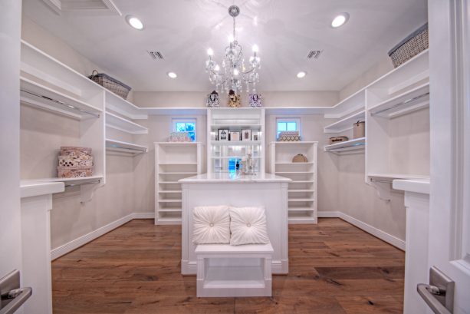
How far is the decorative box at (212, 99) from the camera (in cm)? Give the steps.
Edges: (213, 90), (213, 107)
Real size ≈ 36.3 cm
Size in the image = 107 − 90 = 17 px
Focal length ≈ 180 px
Distance = focal length × real size / size in the image = 180 × 36.3 / 17 = 384.4 cm
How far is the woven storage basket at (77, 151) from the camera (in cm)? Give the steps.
Edges: (58, 150), (91, 150)
Real size ≈ 39.7 cm
Size in the image = 91 − 58 = 33 px
Distance = focal length × real size / size in the image = 180 × 39.7 / 33 = 216.5 cm
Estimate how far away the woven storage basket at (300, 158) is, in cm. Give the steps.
Edges: (291, 160), (307, 160)
Real size ≈ 35.0 cm
Size in the image = 307 − 291 = 16 px
Distance = focal length × real size / size in the image = 180 × 35.0 / 16 = 393.8 cm
